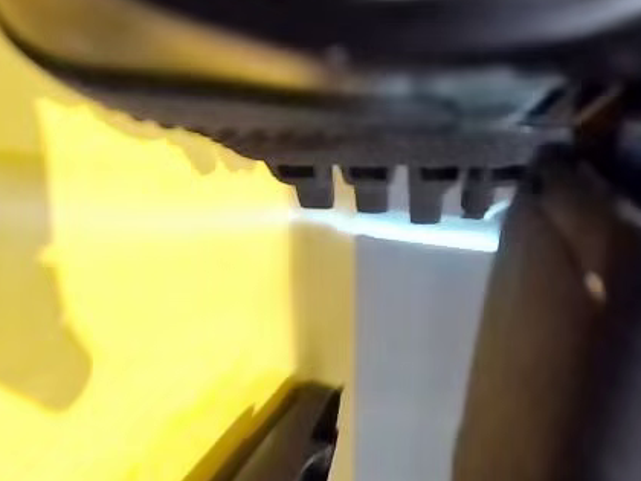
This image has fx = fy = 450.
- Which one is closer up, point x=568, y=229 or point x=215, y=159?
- point x=568, y=229
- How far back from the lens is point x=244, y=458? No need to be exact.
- 31 cm
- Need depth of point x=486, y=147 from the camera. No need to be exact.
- 7 cm
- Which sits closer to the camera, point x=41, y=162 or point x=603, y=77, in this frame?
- point x=603, y=77
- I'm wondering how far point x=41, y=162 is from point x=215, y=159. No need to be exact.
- 10 cm
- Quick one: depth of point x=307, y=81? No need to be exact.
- 5 cm
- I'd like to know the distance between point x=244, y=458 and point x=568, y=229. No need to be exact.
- 31 cm
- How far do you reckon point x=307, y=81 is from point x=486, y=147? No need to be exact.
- 3 cm
